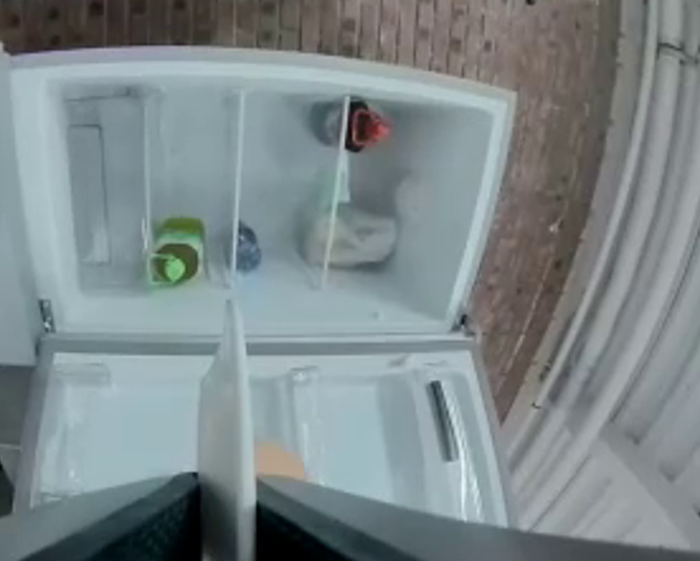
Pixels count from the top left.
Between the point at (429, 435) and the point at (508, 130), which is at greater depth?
The point at (508, 130)

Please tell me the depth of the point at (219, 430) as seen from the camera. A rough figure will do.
Roughly 4 in

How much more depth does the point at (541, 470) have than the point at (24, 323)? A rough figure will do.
Roughly 53 in

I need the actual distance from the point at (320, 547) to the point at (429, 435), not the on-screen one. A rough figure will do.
Roughly 23 in

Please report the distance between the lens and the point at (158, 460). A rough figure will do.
Roughly 18 in

